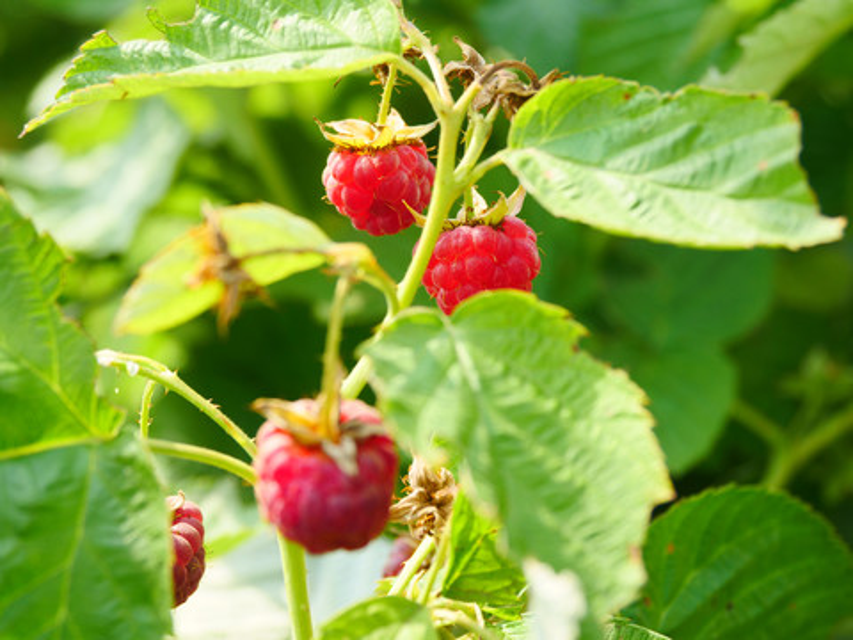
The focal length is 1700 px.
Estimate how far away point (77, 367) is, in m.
0.239
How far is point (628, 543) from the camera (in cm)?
21.1
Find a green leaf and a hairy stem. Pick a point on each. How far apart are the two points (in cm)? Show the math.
Green leaf: at (667, 164), depth ≈ 23.4 cm
Hairy stem: at (178, 388), depth ≈ 25.2 cm
Difference in the image plane ≈ 7.7 cm
Depth difference = 25.2 − 23.4 = 1.8 cm
Total distance = √(difference in the image plane² + depth difference²) = √(7.7² + 1.8²) = 7.9 cm
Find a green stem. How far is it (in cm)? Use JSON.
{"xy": [333, 363], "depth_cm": 21.7}
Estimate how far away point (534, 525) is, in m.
0.212
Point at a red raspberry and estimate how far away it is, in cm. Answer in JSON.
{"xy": [324, 484], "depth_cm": 21.9}
